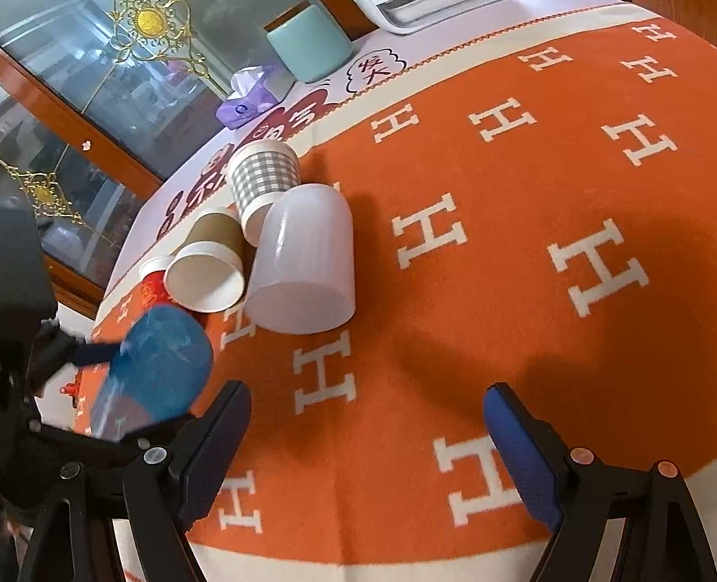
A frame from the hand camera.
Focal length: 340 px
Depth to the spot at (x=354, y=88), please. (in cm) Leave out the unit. 40.1
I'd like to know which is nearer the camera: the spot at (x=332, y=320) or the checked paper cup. spot at (x=332, y=320)
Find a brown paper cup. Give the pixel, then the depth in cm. (x=209, y=264), 26.7 centimeters
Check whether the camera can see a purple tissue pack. Yes.
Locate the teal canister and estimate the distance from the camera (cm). (x=308, y=42), 43.2 centimeters
